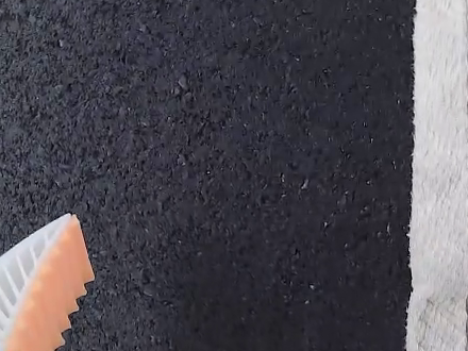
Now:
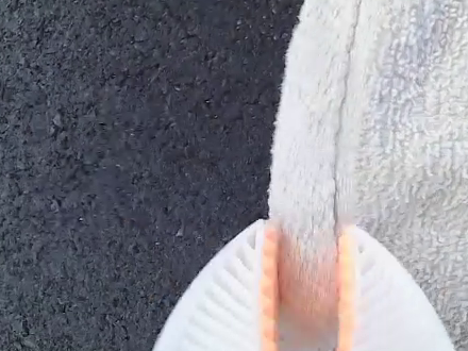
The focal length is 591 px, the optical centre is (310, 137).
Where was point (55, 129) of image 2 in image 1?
[180, 90]
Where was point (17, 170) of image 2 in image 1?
[142, 127]
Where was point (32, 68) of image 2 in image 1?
[153, 35]
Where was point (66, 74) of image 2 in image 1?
[189, 42]
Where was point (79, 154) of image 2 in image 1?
[205, 113]
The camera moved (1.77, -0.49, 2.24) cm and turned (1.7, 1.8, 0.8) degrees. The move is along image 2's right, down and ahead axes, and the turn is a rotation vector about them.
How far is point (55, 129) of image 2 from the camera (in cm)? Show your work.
Same point in image 1: (180, 90)
Lens distortion: too large to triangulate
Depth ≈ 11.1 cm
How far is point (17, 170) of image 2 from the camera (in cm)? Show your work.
Same point in image 1: (142, 127)
Lens distortion: too large to triangulate
Depth ≈ 10.9 cm
